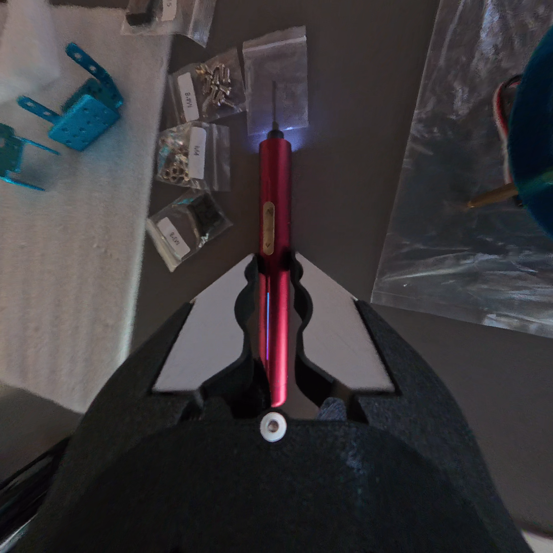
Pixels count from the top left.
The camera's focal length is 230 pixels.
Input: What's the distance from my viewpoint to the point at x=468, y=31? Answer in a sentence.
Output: The camera is separated from the point at x=468, y=31 by 5.0 inches.
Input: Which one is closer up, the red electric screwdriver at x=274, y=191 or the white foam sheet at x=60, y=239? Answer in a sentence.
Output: In the depth comparison of the red electric screwdriver at x=274, y=191 and the white foam sheet at x=60, y=239, the closer one is the red electric screwdriver.
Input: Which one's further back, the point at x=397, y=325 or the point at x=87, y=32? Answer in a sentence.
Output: Ranking the point at x=397, y=325 and the point at x=87, y=32 by depth, the farther comes out as the point at x=87, y=32.
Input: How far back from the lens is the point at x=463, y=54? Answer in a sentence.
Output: The camera's distance to the point at x=463, y=54 comes out to 5.0 inches.
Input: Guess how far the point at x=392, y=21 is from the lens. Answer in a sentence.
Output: The point at x=392, y=21 sits 5.2 inches from the camera.
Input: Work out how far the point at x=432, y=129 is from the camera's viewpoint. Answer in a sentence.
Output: The estimated depth of the point at x=432, y=129 from the camera is 5.2 inches.
